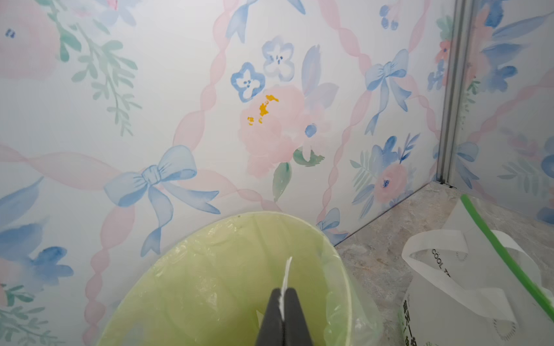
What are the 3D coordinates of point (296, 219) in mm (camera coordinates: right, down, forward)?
(28, 60, 299)

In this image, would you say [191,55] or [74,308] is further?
[74,308]

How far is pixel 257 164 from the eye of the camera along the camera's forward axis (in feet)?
1.517

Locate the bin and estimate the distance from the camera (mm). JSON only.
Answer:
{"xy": [196, 295], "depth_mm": 329}

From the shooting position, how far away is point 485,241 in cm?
22.9

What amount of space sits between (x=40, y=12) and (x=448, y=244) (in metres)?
0.581

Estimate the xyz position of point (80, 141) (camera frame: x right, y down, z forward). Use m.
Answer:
(-0.289, -0.044, 0.331)

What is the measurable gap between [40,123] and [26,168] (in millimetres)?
64

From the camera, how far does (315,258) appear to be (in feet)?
0.976

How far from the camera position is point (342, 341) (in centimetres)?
17.0

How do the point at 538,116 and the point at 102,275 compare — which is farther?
the point at 538,116

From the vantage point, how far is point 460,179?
2.337ft

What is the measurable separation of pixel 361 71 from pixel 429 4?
23.0cm

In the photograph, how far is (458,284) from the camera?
24.9cm

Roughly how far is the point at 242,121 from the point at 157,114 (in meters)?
0.140

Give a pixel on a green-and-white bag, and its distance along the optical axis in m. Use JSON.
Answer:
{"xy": [467, 312], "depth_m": 0.230}

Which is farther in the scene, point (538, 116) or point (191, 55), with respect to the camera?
point (538, 116)

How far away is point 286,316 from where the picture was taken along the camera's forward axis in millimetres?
75

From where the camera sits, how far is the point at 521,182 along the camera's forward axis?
57.0cm
